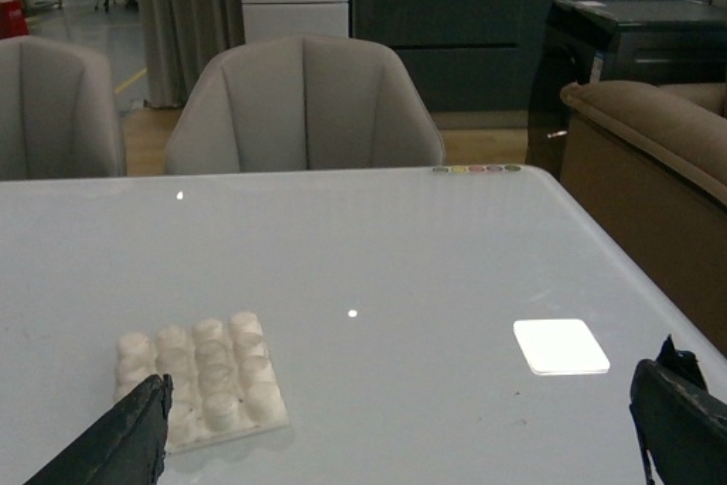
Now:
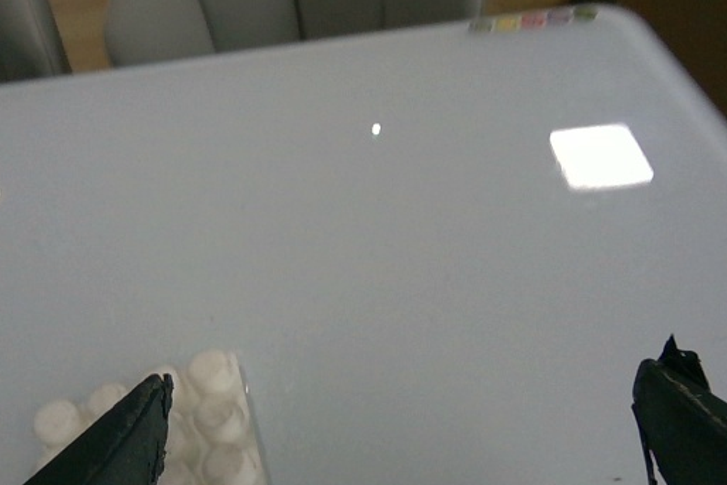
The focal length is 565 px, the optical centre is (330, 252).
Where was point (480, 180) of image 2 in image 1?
[435, 247]
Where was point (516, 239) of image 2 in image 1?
[459, 278]
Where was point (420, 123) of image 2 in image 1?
[395, 217]
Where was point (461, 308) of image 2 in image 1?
[419, 310]
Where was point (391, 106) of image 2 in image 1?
[374, 207]
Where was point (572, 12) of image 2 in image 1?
[503, 166]
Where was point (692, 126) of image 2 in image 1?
[581, 228]
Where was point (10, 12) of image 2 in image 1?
[97, 135]
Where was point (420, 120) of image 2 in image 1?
[395, 216]
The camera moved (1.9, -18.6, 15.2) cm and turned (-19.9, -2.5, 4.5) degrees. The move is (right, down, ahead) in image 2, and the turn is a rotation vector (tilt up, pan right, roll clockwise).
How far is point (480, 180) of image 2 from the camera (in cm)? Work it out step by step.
Match in image 1: (435, 247)
Lens distortion: small
With the camera's turn undone = (435, 247) rotated by (19.9, 2.5, -4.5) degrees = (460, 31)
Disparity in y = 31 - 180 = -149 px
Pixels from centre = 31 - 252 = -221 px
Depth = (focal length * move down - pixels from centre * move ahead) / disparity = (565 * (-18.6) - (-221) * 15.2) / (-149) = (-10509 - (-3359.2)) / (-149) = -7149.8 / (-149) = 48.0 cm
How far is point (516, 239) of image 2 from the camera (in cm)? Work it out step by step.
Match in image 1: (459, 278)
Lens distortion: small
With the camera's turn undone = (459, 278) rotated by (19.9, 2.5, -4.5) degrees = (486, 63)
Disparity in y = 63 - 239 = -176 px
Pixels from centre = 63 - 252 = -189 px
Depth = (focal length * move down - pixels from centre * move ahead) / disparity = (565 * (-18.6) - (-189) * 15.2) / (-176) = (-10509 - (-2872.8)) / (-176) = -7636.2 / (-176) = 43.4 cm
